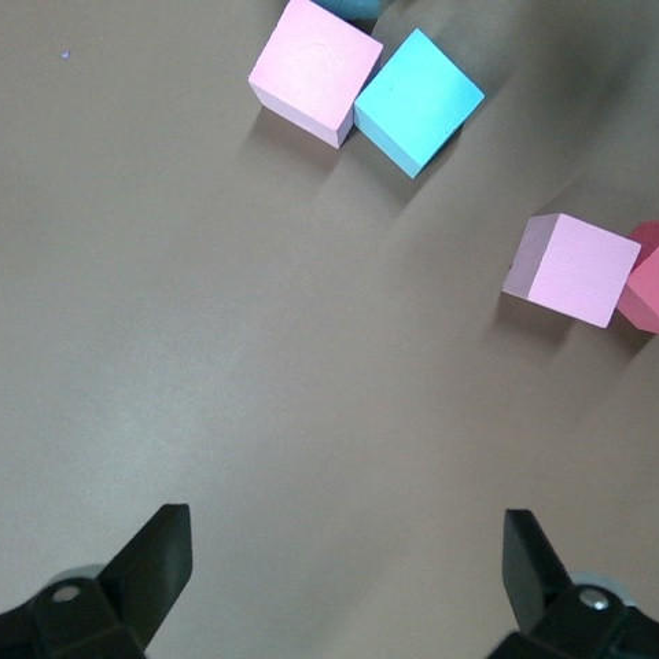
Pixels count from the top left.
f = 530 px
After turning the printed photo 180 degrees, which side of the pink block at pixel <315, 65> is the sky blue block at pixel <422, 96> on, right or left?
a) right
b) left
b
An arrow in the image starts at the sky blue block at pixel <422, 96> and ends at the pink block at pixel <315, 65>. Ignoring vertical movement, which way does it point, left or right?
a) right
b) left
b
